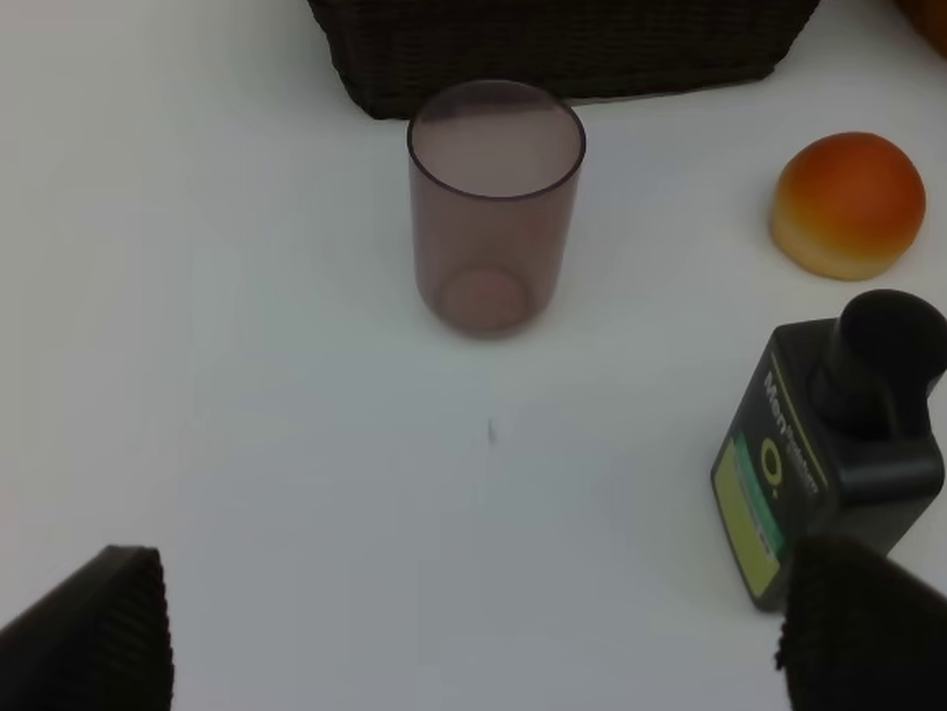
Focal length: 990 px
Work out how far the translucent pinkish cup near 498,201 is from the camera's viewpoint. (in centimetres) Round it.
It's 35 centimetres away.
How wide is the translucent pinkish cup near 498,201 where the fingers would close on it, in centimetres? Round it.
Around 6 centimetres across.
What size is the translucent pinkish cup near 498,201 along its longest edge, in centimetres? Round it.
I'd guess 11 centimetres.
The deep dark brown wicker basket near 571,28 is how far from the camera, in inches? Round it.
I'd say 19 inches.
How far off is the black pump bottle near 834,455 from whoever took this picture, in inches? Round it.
Estimated at 11 inches.
